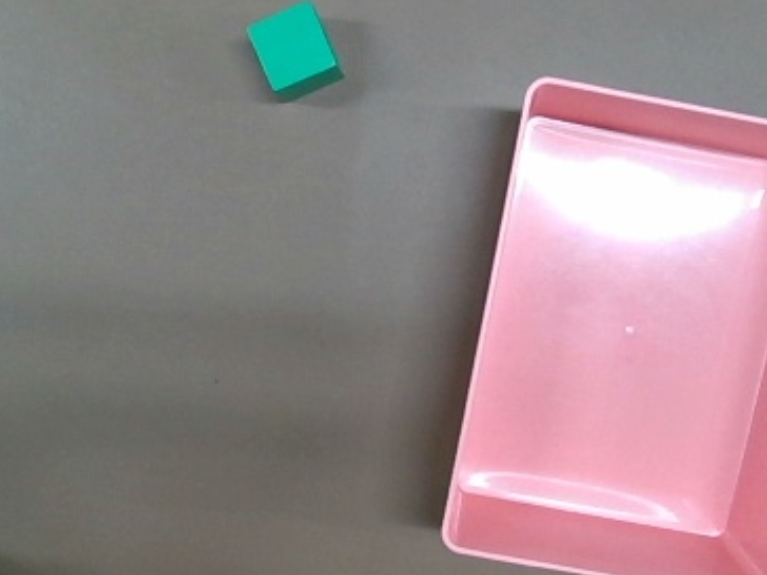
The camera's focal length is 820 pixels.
Query: Which way should the pink bin located at (687, 245) slide to reach the farther side edge of the photo, right or left?
Result: left
Query: For someone facing the lens head-on, which arm, left or right, would have to reach across their body to touch the pink bin located at (687, 245)?
Result: right
